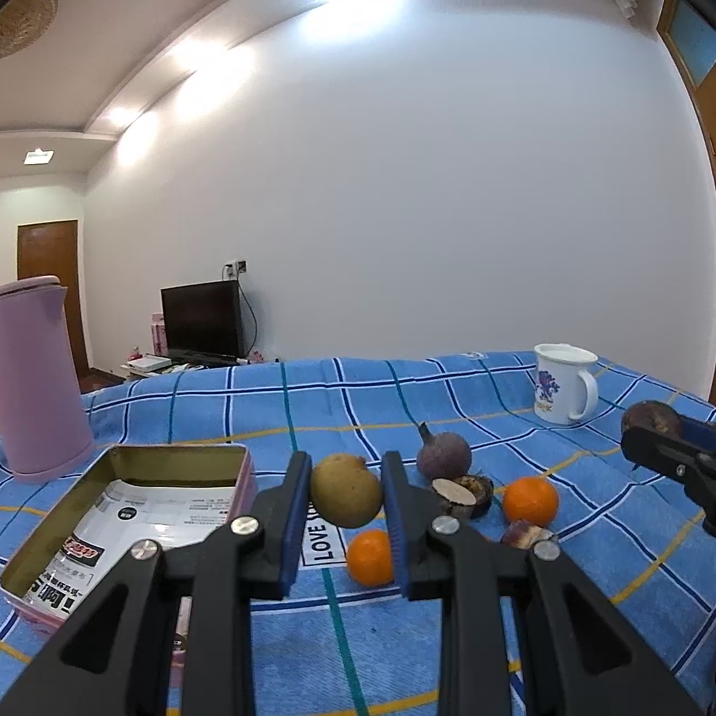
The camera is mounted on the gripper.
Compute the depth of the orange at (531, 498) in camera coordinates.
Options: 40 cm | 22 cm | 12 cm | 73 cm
22 cm
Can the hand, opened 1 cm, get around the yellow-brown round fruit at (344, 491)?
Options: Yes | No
No
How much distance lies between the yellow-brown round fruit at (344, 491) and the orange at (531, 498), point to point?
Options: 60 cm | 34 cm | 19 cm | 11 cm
19 cm
